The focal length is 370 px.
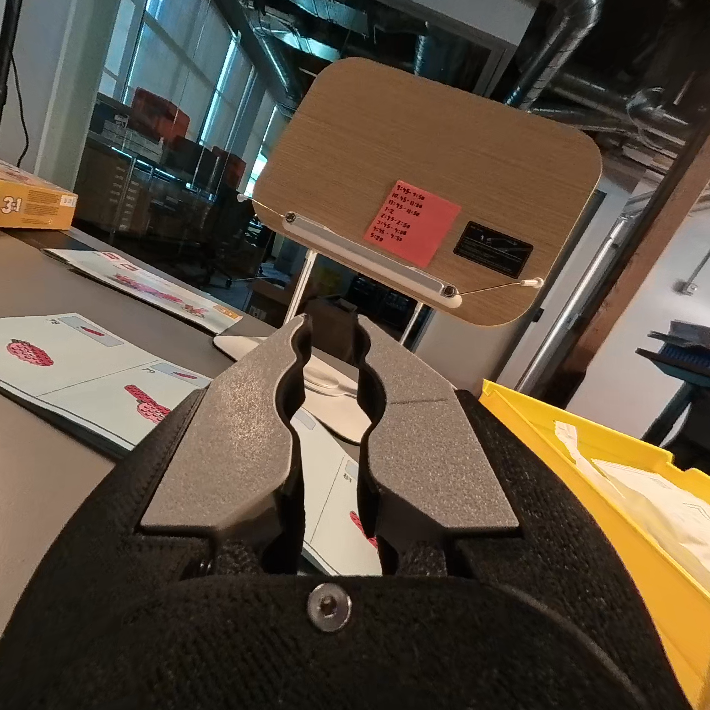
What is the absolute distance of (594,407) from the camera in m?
4.363

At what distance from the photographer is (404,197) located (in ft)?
1.345

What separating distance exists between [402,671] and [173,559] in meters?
0.038

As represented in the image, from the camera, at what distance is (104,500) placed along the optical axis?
66mm

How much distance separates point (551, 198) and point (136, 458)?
17.35 inches

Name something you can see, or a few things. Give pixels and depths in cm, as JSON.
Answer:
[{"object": "open instruction booklet", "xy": [36, 368], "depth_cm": 23.2}, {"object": "wooden stand", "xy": [430, 178], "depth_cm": 40.9}]

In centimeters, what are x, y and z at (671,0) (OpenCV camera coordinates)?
(199.3, -226.1, 246.2)

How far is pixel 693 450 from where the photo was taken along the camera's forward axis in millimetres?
2220

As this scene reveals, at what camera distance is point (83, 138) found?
2865 millimetres

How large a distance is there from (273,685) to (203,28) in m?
5.900

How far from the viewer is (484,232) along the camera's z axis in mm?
395

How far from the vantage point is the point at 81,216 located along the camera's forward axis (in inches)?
126.13

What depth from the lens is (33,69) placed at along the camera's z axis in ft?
8.025

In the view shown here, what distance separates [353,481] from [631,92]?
3.862 m

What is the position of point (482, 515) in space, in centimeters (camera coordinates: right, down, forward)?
(2.2, 2.8, 6.8)

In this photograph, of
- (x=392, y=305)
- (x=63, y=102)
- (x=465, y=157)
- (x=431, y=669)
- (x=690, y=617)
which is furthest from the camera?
(x=392, y=305)

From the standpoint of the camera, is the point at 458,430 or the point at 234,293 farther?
the point at 234,293

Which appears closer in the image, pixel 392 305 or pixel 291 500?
pixel 291 500
